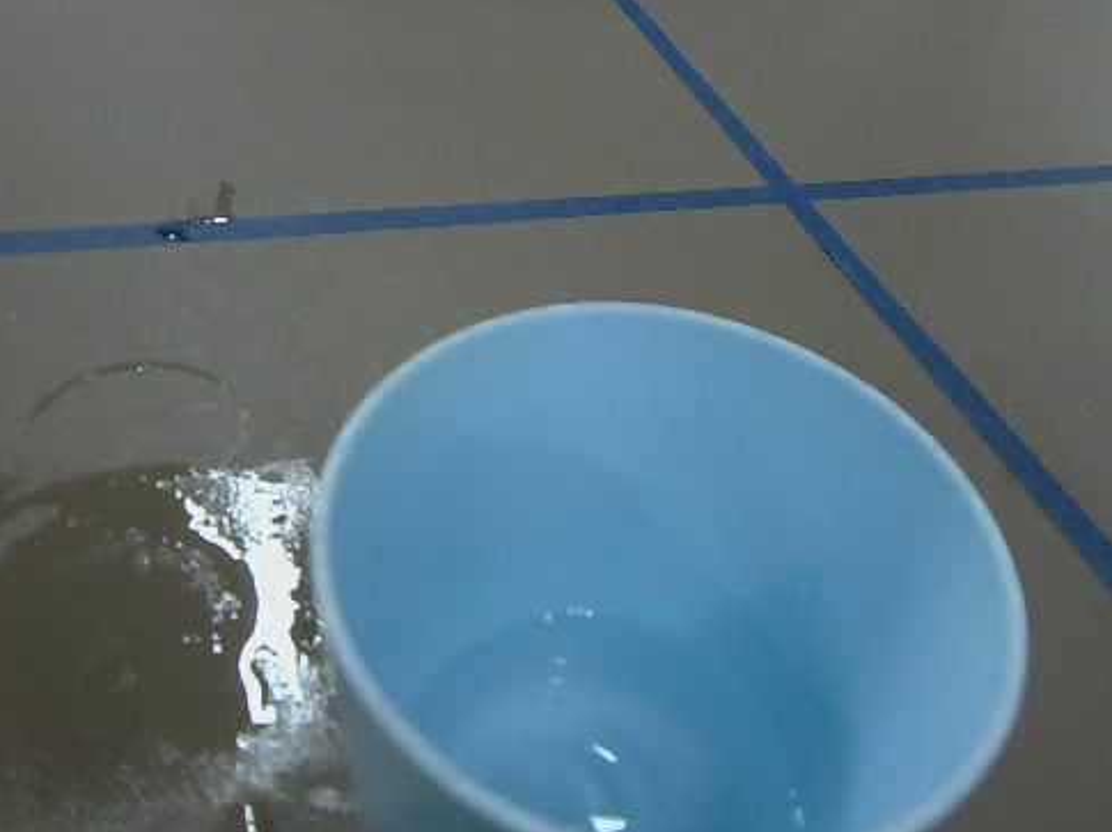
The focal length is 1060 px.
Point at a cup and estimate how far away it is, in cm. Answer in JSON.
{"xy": [661, 562], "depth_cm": 16.3}
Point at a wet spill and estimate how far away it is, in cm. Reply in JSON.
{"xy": [246, 562], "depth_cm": 20.3}
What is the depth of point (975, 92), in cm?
44.3
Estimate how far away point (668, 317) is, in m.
0.143
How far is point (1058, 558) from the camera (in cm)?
23.8
